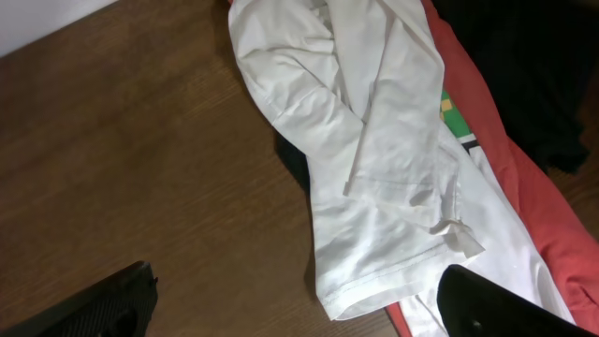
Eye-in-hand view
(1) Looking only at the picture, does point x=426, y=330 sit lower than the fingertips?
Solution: Yes
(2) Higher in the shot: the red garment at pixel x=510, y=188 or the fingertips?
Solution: The red garment at pixel x=510, y=188
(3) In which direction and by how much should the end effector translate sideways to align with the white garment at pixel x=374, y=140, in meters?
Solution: 0.067m to the right
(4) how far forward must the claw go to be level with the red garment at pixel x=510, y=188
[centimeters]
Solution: 16.9cm
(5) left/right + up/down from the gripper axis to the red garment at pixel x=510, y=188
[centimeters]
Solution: 19.2cm to the right, 5.9cm down
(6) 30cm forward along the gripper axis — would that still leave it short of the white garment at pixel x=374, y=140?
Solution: No
